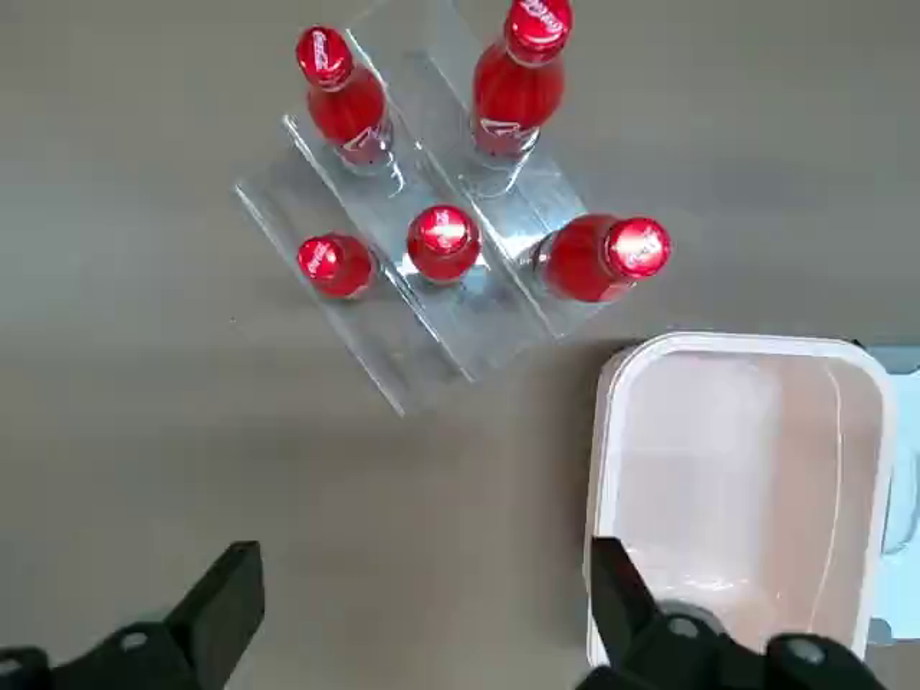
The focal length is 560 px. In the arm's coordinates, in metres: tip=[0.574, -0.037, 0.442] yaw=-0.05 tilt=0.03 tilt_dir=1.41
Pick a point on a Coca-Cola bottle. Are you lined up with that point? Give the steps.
Coca-Cola bottle: at (519, 79)
Where the gripper would land: (453, 365)
Gap right in the picture ≈ 0.039 m
Gap up in the picture ≈ 0.179 m
Picture right, in the arm's axes = (cos(yaw), sin(yaw)) = (cos(-0.05), sin(-0.05)) = (0.999, -0.050)
Picture up, in the arm's axes = (-sin(yaw), cos(yaw)) = (0.050, 0.999)
Move = gap right · picture right + gap up · picture up = 0.039 · (0.999, -0.050) + 0.179 · (0.050, 0.999) = (0.048, 0.177) m
Goal = tip + move = (0.574, -0.037) + (0.048, 0.177) = (0.622, 0.140) m
Length of the move = √(0.048² + 0.177²) = 0.183 m
Lined up (within 0.02 m)? 0.183 ≥ 0.02, so no
